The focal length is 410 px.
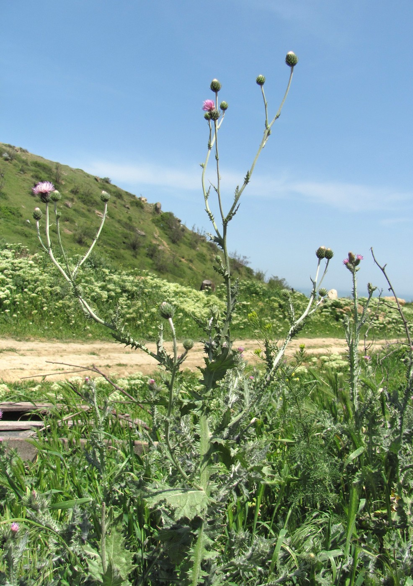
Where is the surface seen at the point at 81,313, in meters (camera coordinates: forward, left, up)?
(10.20, 3.13, -0.51)

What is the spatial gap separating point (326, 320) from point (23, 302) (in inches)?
404

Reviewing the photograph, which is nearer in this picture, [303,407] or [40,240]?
[40,240]

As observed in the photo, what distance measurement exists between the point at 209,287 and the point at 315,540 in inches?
652

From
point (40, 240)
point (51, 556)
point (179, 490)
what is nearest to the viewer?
point (179, 490)

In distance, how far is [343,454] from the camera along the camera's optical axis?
2.46 meters

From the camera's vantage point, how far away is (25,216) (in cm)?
3406

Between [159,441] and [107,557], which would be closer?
[107,557]

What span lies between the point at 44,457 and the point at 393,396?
6.48 feet

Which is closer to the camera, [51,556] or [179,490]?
[179,490]

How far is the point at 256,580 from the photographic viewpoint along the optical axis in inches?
63.7

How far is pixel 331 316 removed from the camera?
1567cm

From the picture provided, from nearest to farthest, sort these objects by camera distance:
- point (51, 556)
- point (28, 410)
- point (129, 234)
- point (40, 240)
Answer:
1. point (51, 556)
2. point (40, 240)
3. point (28, 410)
4. point (129, 234)

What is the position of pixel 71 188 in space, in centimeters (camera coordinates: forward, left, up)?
(4675, 1549, 1194)

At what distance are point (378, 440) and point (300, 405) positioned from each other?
0.44 m

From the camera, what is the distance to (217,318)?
1422 millimetres

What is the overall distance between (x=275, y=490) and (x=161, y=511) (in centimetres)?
86

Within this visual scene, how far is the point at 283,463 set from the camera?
2.33m

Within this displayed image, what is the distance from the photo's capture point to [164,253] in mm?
47000

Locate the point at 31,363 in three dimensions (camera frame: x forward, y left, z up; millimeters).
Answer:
(6785, 2917, -1182)

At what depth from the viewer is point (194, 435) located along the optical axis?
1.73 metres

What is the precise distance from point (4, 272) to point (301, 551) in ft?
36.6

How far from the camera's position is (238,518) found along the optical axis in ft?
6.13
